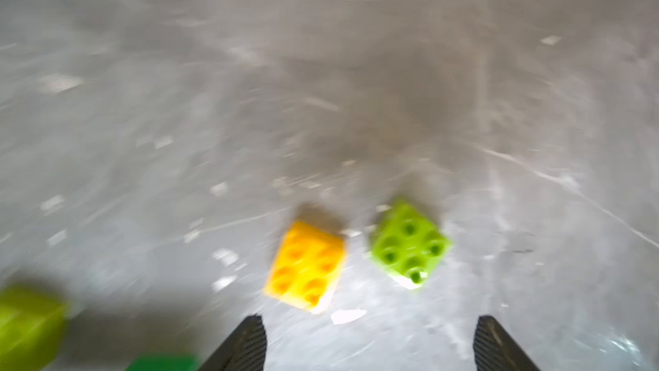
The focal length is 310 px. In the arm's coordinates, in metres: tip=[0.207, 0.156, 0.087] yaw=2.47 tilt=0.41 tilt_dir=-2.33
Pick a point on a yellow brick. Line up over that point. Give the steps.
Yellow brick: pixel (305, 272)
Where the gripper would land: (360, 237)
Error right in the picture ≈ -0.028 m
Error up in the picture ≈ -0.010 m
Picture right, in the arm's axes = (cos(yaw), sin(yaw)) = (cos(2.47), sin(2.47)) = (-0.783, 0.622)
Picture up, in the arm's axes = (-sin(yaw), cos(yaw)) = (-0.622, -0.783)
Move = error right * picture right + error up * picture up = -0.028 * (-0.783, 0.622) + (-0.010) * (-0.622, -0.783) = (0.028, -0.010) m
Target = tip + move = (0.207, 0.156) + (0.028, -0.010) = (0.235, 0.146) m
Length of the move = sqrt(0.028^2 + (-0.010)^2) = 0.030 m
Lined up already (within 0.02 m)? 0.030 >= 0.02, so no
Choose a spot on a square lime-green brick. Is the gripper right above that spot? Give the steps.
Square lime-green brick: pixel (410, 247)
Where the gripper would land: (360, 237)
Error right in the picture ≈ 0.027 m
Error up in the picture ≈ 0.002 m
Picture right, in the arm's axes = (cos(yaw), sin(yaw)) = (cos(2.47), sin(2.47)) = (-0.783, 0.622)
Picture up, in the arm's axes = (-sin(yaw), cos(yaw)) = (-0.622, -0.783)
Move = error right * picture right + error up * picture up = 0.027 * (-0.783, 0.622) + 0.002 * (-0.622, -0.783) = (-0.022, 0.015) m
Target = tip + move = (0.207, 0.156) + (-0.022, 0.015) = (0.185, 0.171) m
Length of the move = sqrt((-0.022)^2 + 0.015^2) = 0.027 m
Lined up (within 0.02 m)? 0.027 >= 0.02, so no
